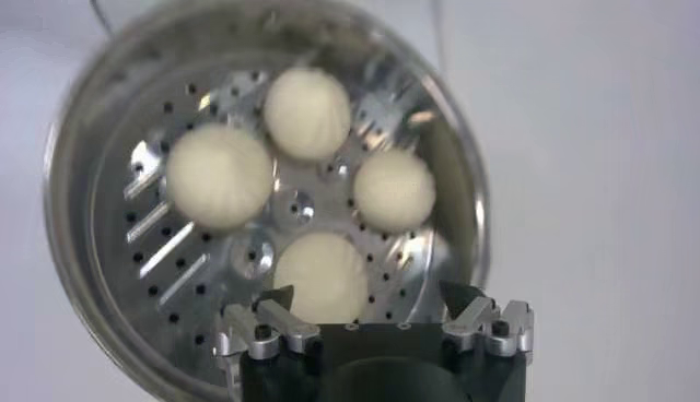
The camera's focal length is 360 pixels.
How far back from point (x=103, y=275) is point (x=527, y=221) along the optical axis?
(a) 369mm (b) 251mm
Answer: (b) 251mm
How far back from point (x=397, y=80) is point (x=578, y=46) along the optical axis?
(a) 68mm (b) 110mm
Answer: (b) 110mm
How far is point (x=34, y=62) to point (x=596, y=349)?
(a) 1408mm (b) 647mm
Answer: (b) 647mm
